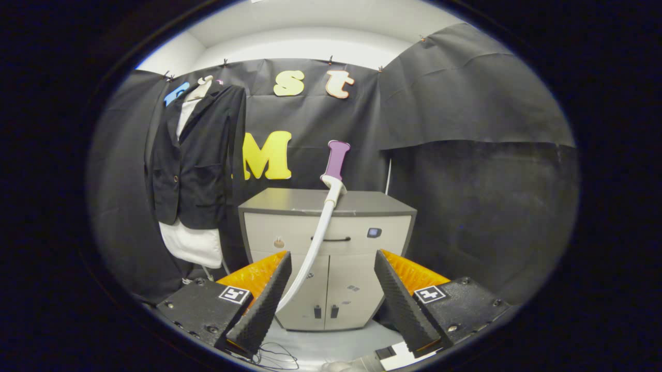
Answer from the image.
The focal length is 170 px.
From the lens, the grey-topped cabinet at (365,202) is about 55.2 cm away.
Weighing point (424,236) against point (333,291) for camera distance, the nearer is point (333,291).
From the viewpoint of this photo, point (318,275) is 48.2 cm away.
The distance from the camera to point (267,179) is 90.4 cm.
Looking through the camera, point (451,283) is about 6.8 cm away.
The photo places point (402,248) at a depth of 49.8 cm.
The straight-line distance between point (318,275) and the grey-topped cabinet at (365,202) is 32.6 cm.
